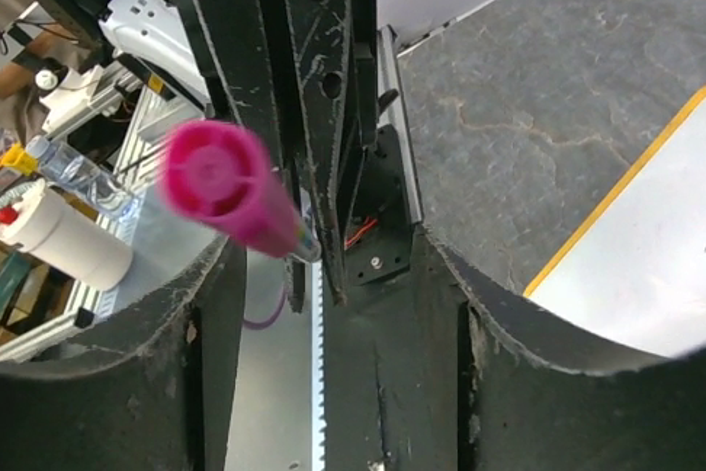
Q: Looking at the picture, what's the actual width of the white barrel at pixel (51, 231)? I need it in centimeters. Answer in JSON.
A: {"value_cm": 7.6}
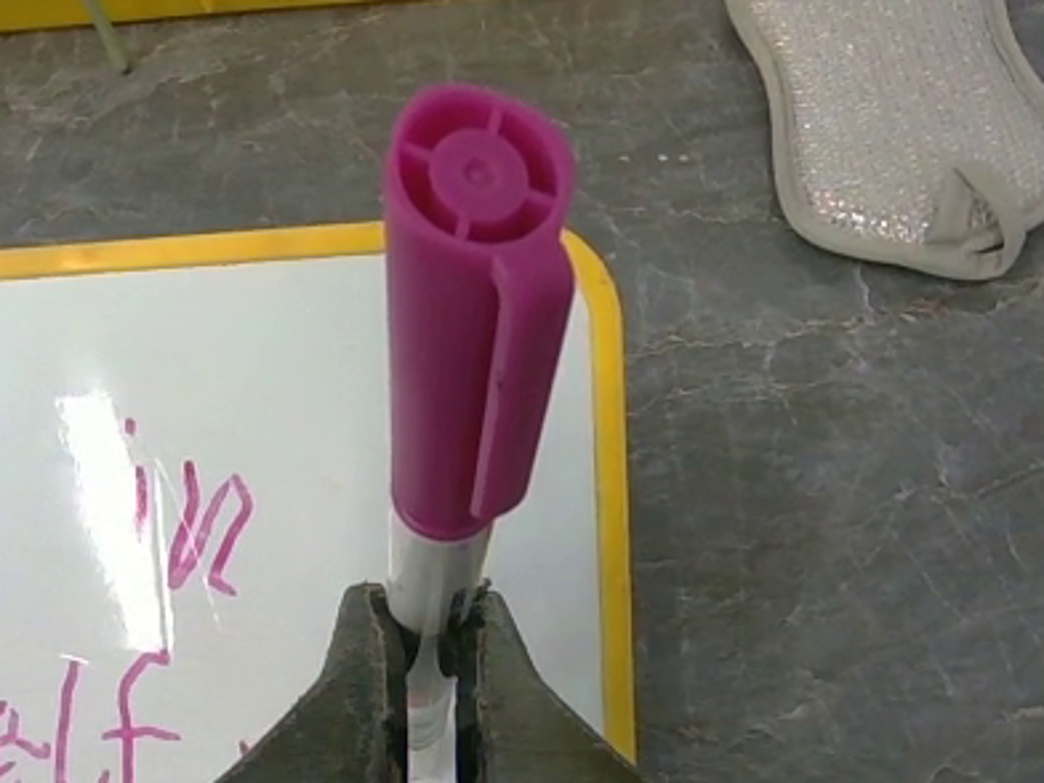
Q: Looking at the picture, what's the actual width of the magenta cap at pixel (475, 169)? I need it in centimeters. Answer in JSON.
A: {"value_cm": 1.3}
